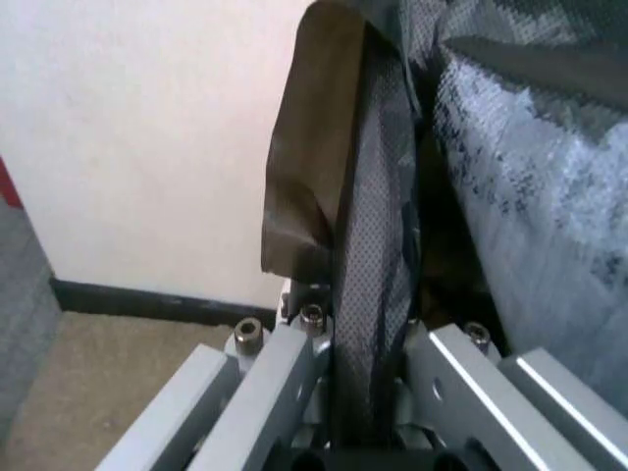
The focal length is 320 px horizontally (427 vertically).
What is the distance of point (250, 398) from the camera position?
0.068 meters

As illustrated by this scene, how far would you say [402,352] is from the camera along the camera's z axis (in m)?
0.094

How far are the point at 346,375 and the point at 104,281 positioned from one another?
541 mm

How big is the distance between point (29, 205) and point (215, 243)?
242 mm

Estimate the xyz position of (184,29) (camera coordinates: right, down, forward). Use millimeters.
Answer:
(-123, -149, 301)

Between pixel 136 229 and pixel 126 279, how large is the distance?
0.327 feet

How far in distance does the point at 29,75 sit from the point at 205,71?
18.1 cm

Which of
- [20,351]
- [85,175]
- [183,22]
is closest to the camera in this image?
[183,22]

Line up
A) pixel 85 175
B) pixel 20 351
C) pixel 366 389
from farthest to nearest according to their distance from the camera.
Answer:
pixel 20 351
pixel 85 175
pixel 366 389

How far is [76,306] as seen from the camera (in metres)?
0.523

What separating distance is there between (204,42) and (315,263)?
27.2 centimetres

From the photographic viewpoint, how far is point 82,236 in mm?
450

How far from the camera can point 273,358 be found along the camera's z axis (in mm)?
79

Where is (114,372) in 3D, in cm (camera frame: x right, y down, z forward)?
(-31.4, 16.0, 49.6)

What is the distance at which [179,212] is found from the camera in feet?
1.411

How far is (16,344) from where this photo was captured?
1.579ft

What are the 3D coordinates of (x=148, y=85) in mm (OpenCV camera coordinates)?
(-173, -119, 330)

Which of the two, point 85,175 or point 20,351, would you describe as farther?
point 20,351

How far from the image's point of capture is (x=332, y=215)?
10.7cm

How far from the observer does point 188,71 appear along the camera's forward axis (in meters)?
0.324

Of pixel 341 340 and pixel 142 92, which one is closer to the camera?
pixel 341 340

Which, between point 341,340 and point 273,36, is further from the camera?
point 273,36

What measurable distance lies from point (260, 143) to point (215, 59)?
0.085 m
